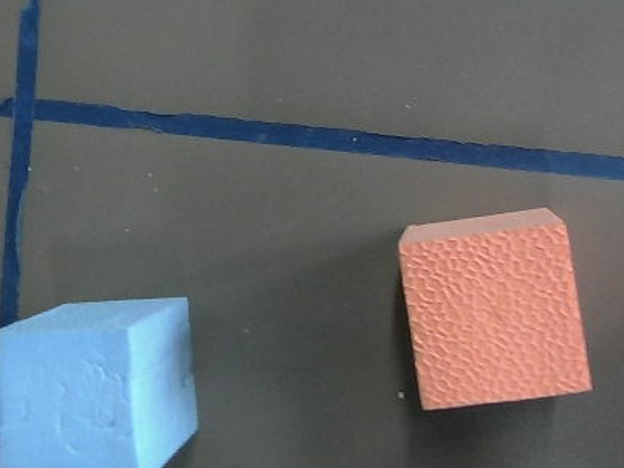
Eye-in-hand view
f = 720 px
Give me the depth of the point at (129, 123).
Approximately 333 millimeters.
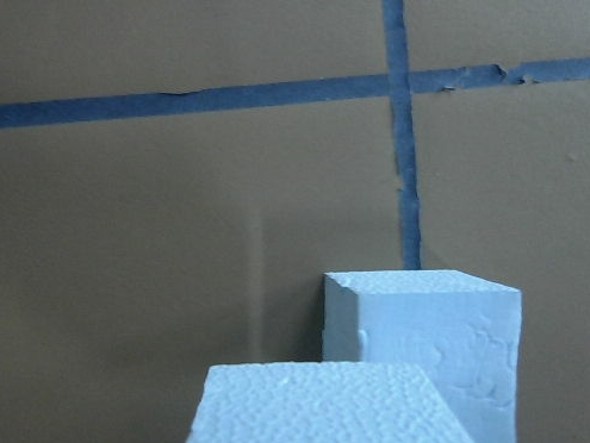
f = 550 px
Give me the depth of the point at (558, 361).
Approximately 270 millimeters.
